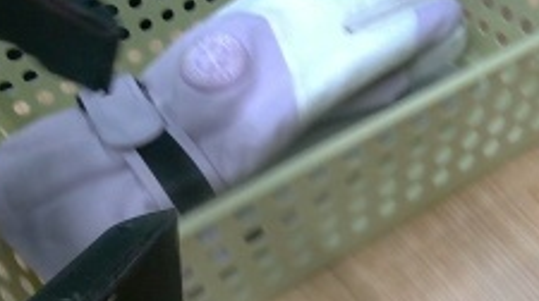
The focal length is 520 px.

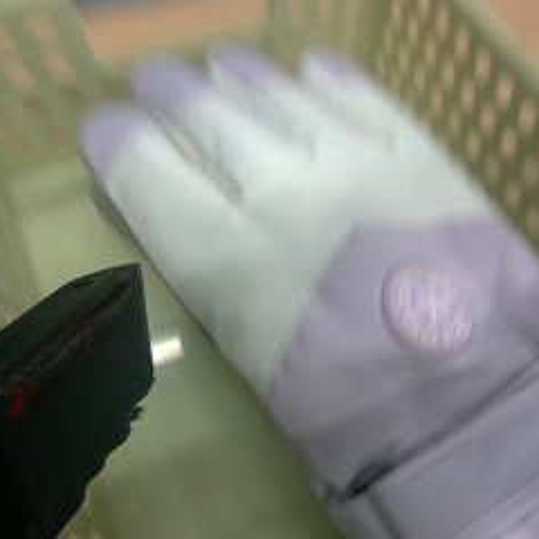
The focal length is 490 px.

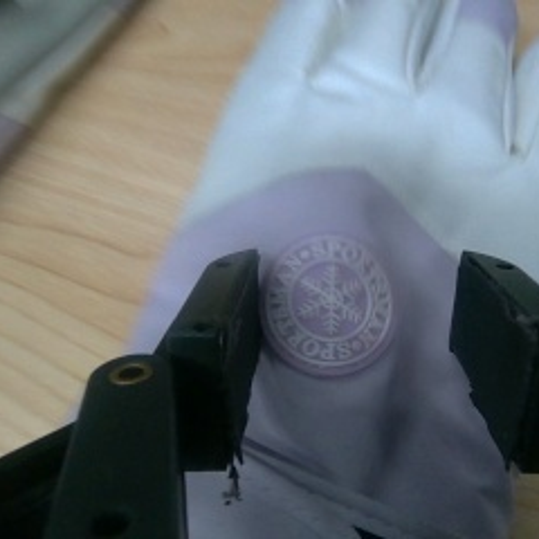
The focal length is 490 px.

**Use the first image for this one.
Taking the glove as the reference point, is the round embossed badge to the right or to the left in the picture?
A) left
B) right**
A

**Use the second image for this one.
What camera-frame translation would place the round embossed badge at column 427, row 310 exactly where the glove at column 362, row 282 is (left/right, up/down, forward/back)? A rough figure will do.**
Left: 0.02 m; up: 0.01 m; back: 0.00 m.

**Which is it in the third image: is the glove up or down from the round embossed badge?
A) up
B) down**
A

